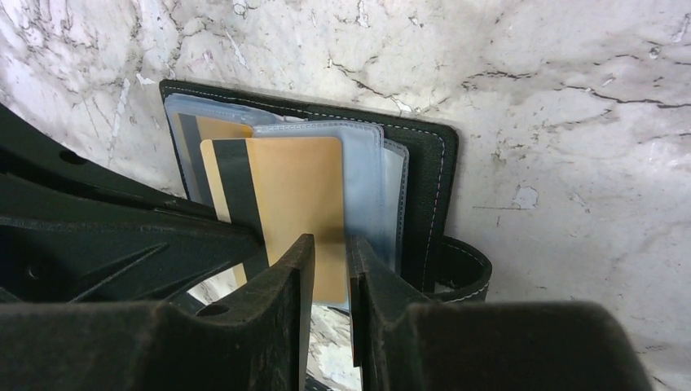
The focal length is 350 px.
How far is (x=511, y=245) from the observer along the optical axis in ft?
0.386

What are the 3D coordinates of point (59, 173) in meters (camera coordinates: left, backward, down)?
(0.110, -0.132, -0.009)

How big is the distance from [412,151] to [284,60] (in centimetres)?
6.5

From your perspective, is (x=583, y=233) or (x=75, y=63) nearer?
(x=583, y=233)

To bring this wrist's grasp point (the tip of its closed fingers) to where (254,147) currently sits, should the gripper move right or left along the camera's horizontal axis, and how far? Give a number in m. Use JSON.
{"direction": "left", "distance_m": 0.030}

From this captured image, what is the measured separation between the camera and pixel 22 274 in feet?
0.419

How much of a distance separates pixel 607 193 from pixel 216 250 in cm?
14.0

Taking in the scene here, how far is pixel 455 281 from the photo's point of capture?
0.427 feet

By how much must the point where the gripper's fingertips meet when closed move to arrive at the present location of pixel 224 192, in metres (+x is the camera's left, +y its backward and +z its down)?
(0.046, -0.003, -0.021)

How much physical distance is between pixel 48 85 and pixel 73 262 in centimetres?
24.0

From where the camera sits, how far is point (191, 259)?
5.89 inches

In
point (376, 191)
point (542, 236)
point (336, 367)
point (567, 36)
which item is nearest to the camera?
point (567, 36)

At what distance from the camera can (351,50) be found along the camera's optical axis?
122 millimetres

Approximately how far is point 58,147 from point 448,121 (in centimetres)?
15.2

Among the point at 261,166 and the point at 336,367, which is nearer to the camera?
the point at 261,166

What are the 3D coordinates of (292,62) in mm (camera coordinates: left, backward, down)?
(22, -139, -53)

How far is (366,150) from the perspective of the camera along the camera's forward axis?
0.127 m

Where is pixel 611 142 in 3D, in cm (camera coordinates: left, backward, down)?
(-6.8, -9.1, -1.4)

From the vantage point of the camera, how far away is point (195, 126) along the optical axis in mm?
164

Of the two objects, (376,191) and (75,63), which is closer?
(376,191)

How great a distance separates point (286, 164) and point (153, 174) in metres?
0.154

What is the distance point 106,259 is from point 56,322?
0.418 feet

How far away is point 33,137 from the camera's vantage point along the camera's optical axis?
0.136 metres

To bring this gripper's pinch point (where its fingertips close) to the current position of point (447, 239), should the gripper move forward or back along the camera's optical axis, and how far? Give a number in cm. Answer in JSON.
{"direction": "back", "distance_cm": 2.1}

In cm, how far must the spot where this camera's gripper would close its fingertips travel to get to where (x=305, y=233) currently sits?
1.2

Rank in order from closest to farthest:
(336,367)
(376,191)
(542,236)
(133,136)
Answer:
(542,236) < (376,191) < (336,367) < (133,136)

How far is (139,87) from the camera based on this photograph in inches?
8.28
